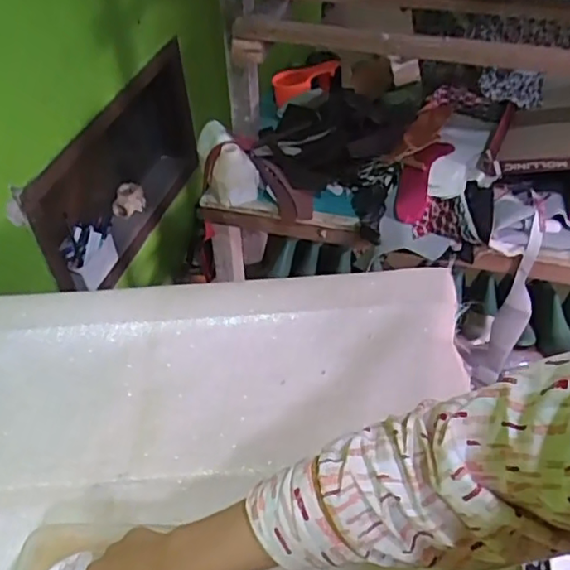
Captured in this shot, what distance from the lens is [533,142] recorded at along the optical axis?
3.436 ft

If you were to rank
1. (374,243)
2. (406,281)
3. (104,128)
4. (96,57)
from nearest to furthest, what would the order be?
(406,281), (374,243), (96,57), (104,128)

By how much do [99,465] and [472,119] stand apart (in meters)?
0.895

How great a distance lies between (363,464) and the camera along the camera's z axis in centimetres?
36.9

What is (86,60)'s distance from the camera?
1.306 meters

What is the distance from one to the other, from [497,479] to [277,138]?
91.5 cm

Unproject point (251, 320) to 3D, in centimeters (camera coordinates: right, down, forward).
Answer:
(-3.8, 4.0, 69.1)

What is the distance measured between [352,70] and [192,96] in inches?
22.69

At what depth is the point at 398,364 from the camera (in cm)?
67.3

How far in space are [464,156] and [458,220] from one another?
0.421 feet

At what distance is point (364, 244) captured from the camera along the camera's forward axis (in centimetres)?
100.3

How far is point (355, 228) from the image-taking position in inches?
39.10

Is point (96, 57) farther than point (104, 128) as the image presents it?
No

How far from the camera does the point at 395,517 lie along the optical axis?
364 mm

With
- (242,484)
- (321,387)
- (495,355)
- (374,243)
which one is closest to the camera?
(242,484)

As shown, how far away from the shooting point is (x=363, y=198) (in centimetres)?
101.3

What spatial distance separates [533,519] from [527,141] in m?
0.875

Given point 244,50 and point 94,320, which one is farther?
point 244,50

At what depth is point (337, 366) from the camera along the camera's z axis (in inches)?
26.14

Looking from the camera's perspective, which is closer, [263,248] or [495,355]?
[495,355]

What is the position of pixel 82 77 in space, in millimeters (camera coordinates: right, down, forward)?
(-433, -443, 1298)

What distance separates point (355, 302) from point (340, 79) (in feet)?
2.551

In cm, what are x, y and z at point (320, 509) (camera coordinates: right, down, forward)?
(2.2, 13.8, 37.3)
